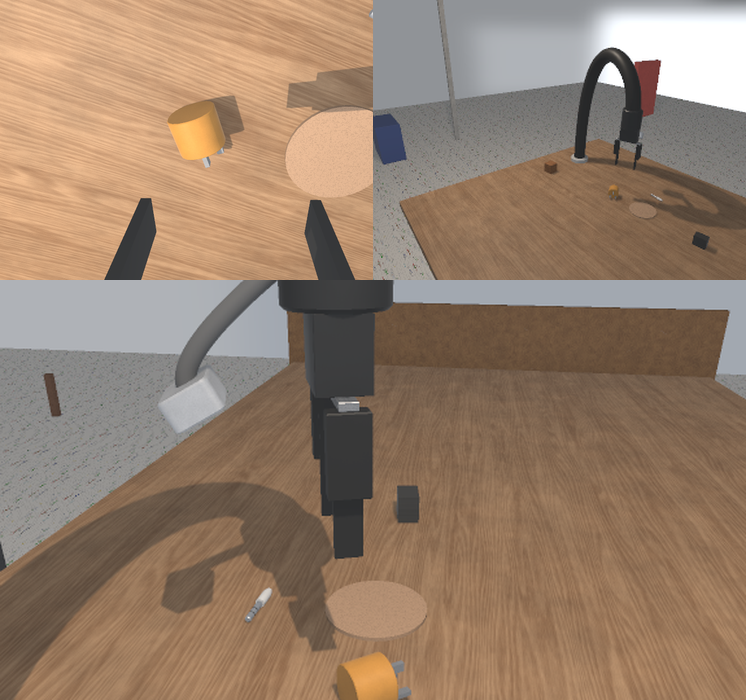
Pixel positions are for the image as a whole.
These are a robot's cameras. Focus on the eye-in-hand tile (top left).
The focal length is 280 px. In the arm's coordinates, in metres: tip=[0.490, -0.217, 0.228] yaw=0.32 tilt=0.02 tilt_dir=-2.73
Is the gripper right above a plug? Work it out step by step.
Plug: pixel (197, 131)
Spot straight below the gripper: (234, 105)
Offset right in the image ≈ -0.028 m
Offset up in the image ≈ -0.006 m
Image right, in the arm's axes = (cos(yaw), sin(yaw)) = (cos(0.32), sin(0.32)) = (0.949, 0.315)
Image up, in the arm's axes = (-sin(yaw), cos(yaw)) = (-0.315, 0.949)
Move = offset right * image right + offset up * image up = -0.028 * (0.949, 0.315) + (-0.006) * (-0.315, 0.949) = (-0.025, -0.015) m
Goal = tip + move = (0.490, -0.217) + (-0.025, -0.015) = (0.465, -0.232) m
Distance to move = sqrt((-0.025)^2 + (-0.015)^2) = 0.029 m
Lined up (within 0.02 m)? 0.029 >= 0.02, so no
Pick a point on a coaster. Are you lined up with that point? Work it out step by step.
Coaster: pixel (338, 151)
Spot straight below the gripper: (234, 105)
Offset right in the image ≈ 0.101 m
Offset up in the image ≈ -0.044 m
Image right, in the arm's axes = (cos(yaw), sin(yaw)) = (cos(0.32), sin(0.32)) = (0.949, 0.315)
Image up, in the arm's axes = (-sin(yaw), cos(yaw)) = (-0.315, 0.949)
Move = offset right * image right + offset up * image up = 0.101 * (0.949, 0.315) + (-0.044) * (-0.315, 0.949) = (0.110, -0.010) m
Goal = tip + move = (0.490, -0.217) + (0.110, -0.010) = (0.600, -0.227) m
Distance to move = sqrt(0.110^2 + (-0.010)^2) = 0.110 m
Lined up (within 0.02 m)? 0.110 >= 0.02, so no
